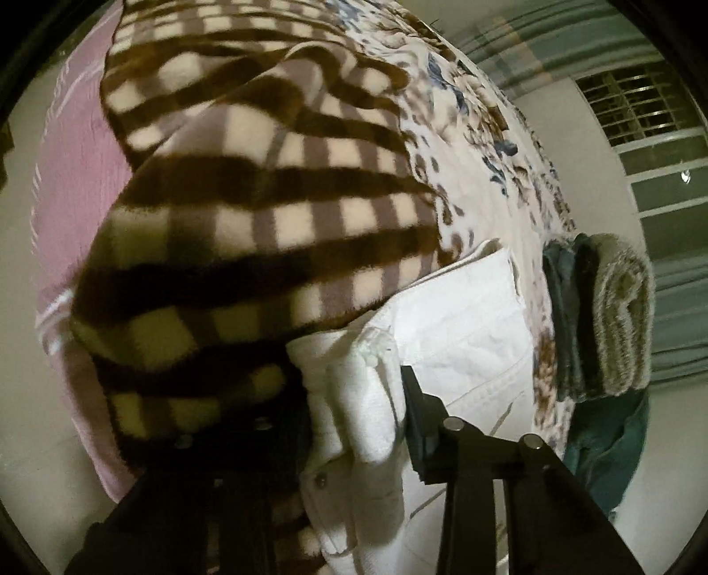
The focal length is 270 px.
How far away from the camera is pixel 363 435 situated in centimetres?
7.6

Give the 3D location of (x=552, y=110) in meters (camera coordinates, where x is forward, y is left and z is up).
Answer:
(0.868, -1.015, 0.989)

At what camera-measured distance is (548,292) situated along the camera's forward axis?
353 mm

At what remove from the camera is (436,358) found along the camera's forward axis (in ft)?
0.436

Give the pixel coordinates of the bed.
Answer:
(500, 177)

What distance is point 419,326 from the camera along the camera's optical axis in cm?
12.6

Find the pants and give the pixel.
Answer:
(465, 323)

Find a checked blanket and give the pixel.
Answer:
(248, 230)

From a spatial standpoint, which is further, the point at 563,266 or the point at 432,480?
the point at 563,266

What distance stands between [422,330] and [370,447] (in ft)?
0.217

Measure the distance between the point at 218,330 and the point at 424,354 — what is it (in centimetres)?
9.5

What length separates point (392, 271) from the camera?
0.116 metres

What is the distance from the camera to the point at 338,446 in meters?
0.079

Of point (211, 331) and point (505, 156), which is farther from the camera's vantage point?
point (505, 156)

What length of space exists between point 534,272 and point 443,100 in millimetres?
246

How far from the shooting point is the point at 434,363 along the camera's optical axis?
0.132 meters

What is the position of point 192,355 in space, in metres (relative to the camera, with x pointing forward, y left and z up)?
(0.065, 0.048, -0.016)

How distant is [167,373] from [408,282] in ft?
0.341

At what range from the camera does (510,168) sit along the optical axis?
323 millimetres
